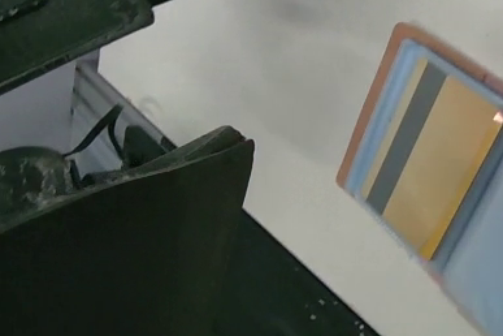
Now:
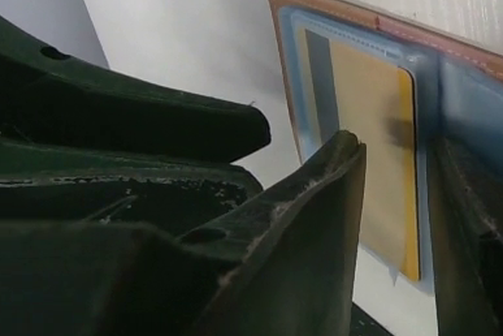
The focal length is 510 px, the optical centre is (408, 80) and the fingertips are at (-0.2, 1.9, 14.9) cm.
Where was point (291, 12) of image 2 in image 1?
[416, 45]
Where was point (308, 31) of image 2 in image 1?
[430, 63]
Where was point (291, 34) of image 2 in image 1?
[408, 60]
